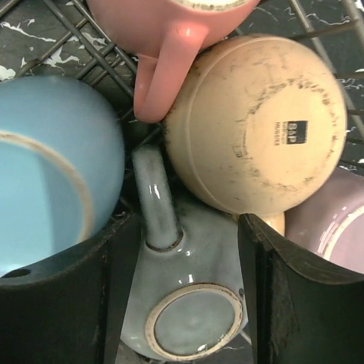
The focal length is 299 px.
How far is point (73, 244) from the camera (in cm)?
10.8
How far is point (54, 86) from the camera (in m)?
0.132
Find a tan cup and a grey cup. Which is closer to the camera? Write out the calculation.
Tan cup: at (258, 121), depth ≈ 13.2 cm
Grey cup: at (189, 317), depth ≈ 15.3 cm
Depths: 13.2 < 15.3
Closer to the camera: tan cup
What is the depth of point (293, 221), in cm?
18.7
